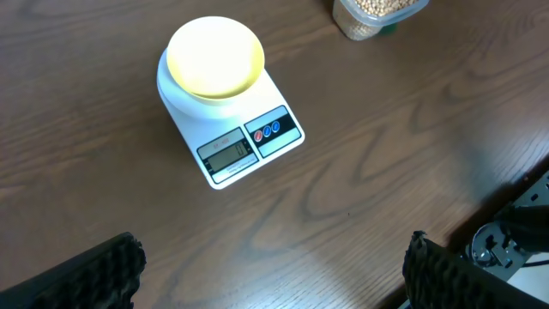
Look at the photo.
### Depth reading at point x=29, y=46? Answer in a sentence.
Point x=29, y=46 has a depth from the camera of 39.4 cm.

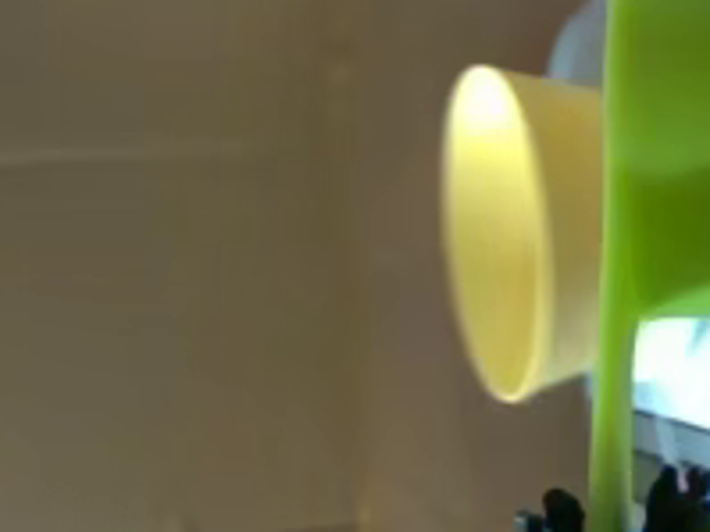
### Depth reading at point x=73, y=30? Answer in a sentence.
Point x=73, y=30 has a depth from the camera of 114.0 cm.

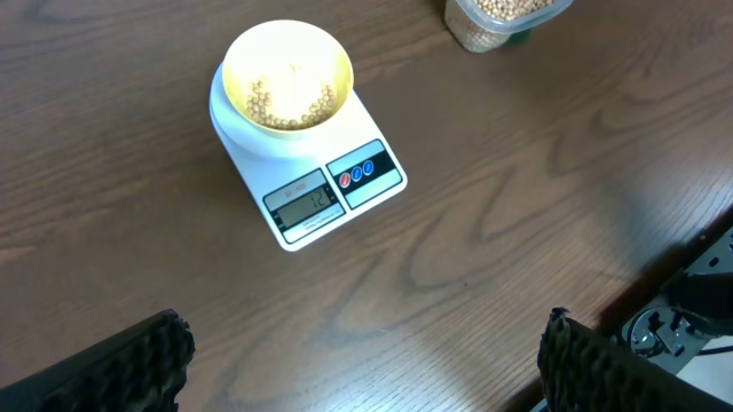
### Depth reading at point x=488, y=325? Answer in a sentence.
Point x=488, y=325 has a depth from the camera of 38.9 cm.

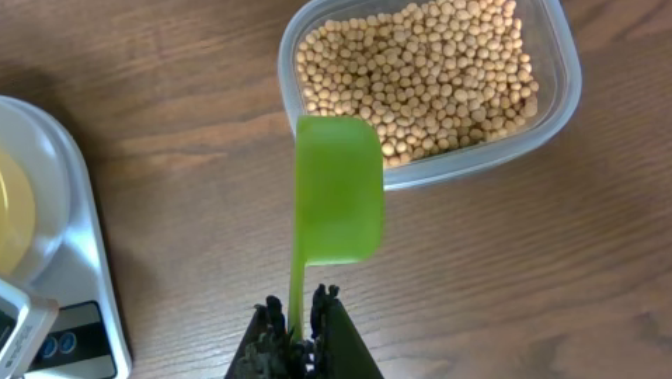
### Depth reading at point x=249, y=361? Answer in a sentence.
Point x=249, y=361 has a depth from the camera of 7.6 cm.

